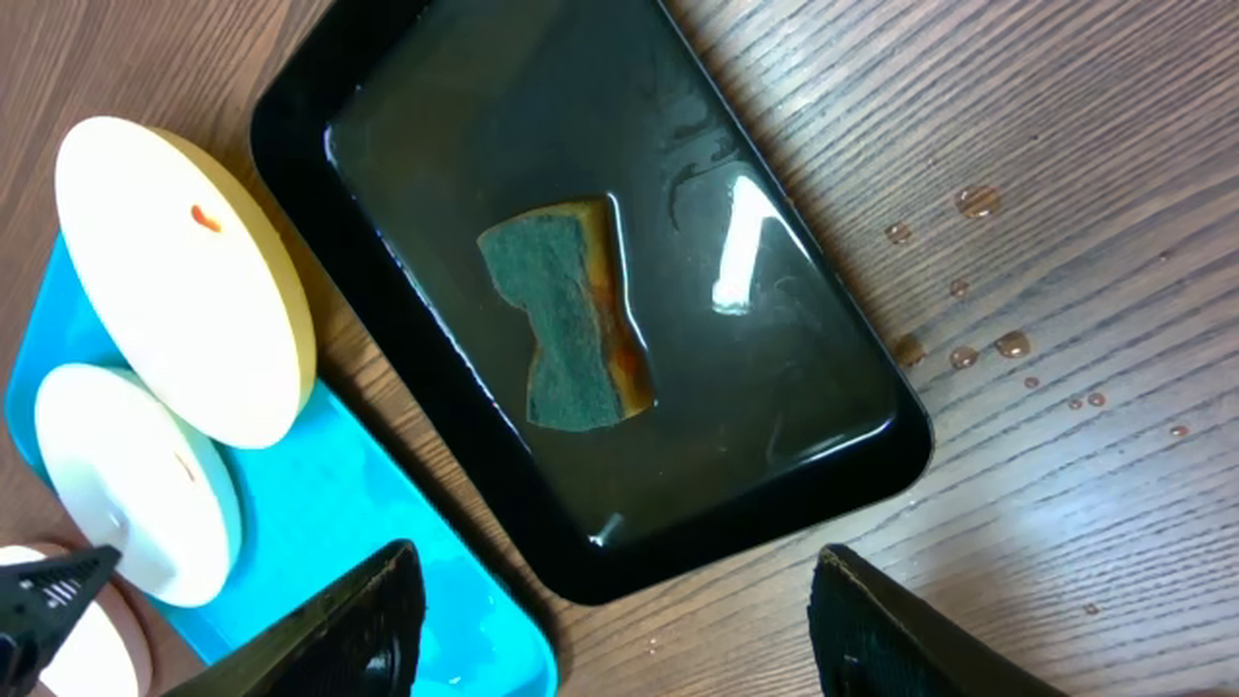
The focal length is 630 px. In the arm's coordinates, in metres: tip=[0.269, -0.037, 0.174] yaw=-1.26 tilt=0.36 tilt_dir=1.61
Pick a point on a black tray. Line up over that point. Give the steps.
Black tray: at (457, 113)
Going straight down, the gripper lands at: (765, 296)
Gap right in the picture: about -0.140 m
Gap up in the picture: about 0.070 m
Picture right, in the arm's axes = (cos(yaw), sin(yaw)) = (cos(-1.26), sin(-1.26)) = (0.306, -0.952)
Picture up, in the arm's axes = (-sin(yaw), cos(yaw)) = (0.952, 0.306)
Move = gap right * picture right + gap up * picture up = -0.140 * (0.306, -0.952) + 0.070 * (0.952, 0.306) = (0.024, 0.155) m
New position = tip + move = (0.269, -0.037) + (0.024, 0.155) = (0.293, 0.118) m
Distance to move = sqrt(0.024^2 + 0.155^2) = 0.157 m
Lined up to begin with (within 0.02 m)? 0.157 >= 0.02, so no
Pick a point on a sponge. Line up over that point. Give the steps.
Sponge: at (548, 250)
Going straight down, the gripper lands at: (765, 296)
Gap right in the picture: about -0.085 m
Gap up in the picture: about 0.017 m
Picture right, in the arm's axes = (cos(yaw), sin(yaw)) = (cos(-1.26), sin(-1.26)) = (0.306, -0.952)
Picture up, in the arm's axes = (-sin(yaw), cos(yaw)) = (0.952, 0.306)
Move = gap right * picture right + gap up * picture up = -0.085 * (0.306, -0.952) + 0.017 * (0.952, 0.306) = (-0.010, 0.086) m
New position = tip + move = (0.269, -0.037) + (-0.010, 0.086) = (0.259, 0.049) m
Distance to move = sqrt((-0.010)^2 + 0.086^2) = 0.087 m
Lined up to begin with (within 0.02 m)? 0.087 >= 0.02, so no
